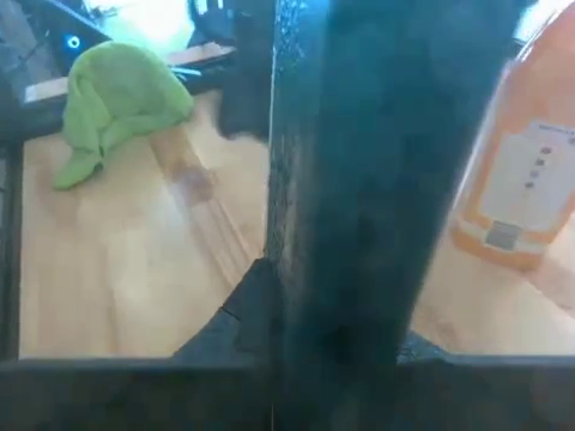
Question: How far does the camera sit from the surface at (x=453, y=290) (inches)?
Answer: 12.7 inches.

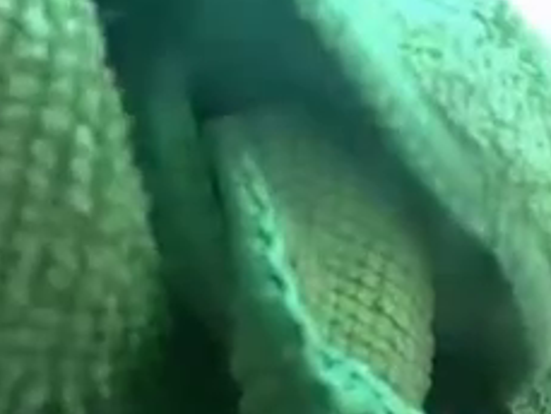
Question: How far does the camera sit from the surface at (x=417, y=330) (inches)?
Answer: 3.1 inches.

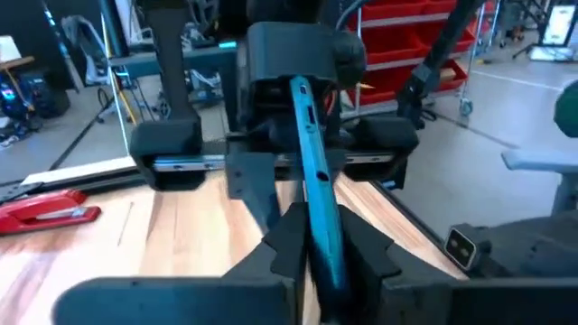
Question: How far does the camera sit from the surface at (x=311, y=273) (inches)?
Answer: 3.4 inches.

